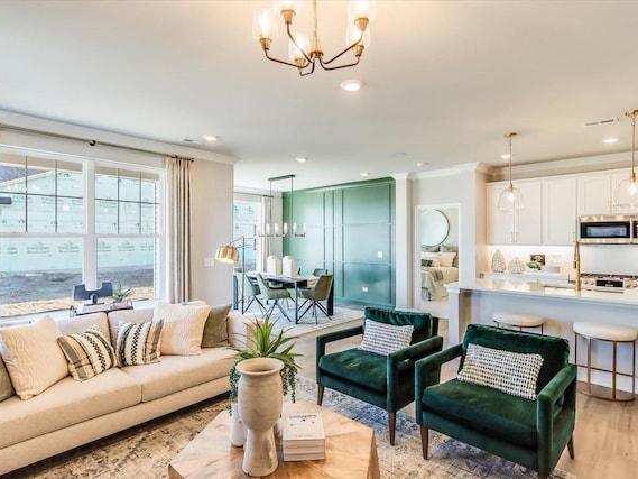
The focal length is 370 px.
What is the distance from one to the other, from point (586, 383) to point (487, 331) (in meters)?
1.87

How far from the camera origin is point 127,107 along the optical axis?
3602 mm

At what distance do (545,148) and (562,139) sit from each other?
460mm

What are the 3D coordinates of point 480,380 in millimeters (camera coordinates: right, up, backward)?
(1097, -959, -2483)

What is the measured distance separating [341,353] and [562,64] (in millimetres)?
2784

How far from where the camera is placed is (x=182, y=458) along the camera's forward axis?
1.80 meters

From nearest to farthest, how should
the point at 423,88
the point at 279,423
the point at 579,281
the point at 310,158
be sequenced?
the point at 279,423, the point at 423,88, the point at 579,281, the point at 310,158

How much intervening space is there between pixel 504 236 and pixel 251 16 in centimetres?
546

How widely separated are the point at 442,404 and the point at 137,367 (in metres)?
2.35

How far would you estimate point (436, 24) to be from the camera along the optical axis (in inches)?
85.1

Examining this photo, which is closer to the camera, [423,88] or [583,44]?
[583,44]

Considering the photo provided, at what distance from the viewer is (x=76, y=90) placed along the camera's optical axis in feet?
10.5

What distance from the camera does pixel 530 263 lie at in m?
5.83

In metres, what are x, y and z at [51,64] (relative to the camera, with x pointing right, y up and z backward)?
(-1.92, 1.26, -2.75)

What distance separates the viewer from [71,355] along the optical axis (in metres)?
2.82

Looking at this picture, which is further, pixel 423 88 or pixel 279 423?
pixel 423 88

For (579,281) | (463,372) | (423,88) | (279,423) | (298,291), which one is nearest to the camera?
(279,423)

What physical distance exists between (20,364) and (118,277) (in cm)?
225

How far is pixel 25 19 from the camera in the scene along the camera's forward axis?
2.20m

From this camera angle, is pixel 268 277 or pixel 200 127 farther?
pixel 268 277

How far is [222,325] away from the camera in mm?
3557

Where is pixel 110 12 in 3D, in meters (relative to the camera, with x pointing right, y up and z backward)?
(-1.16, 1.26, -2.12)

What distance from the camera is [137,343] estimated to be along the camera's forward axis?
314cm
